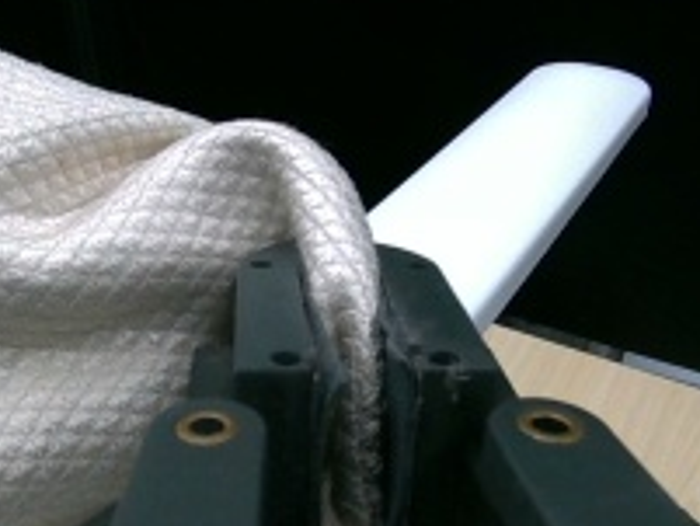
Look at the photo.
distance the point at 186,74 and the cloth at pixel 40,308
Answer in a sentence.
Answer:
The real-world distance between the point at 186,74 and the cloth at pixel 40,308 is approximately 149 cm.
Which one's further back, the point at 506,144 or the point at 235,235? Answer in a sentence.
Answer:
Of the two, the point at 506,144 and the point at 235,235, the farther is the point at 506,144.
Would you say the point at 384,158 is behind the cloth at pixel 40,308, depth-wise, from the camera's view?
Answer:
yes
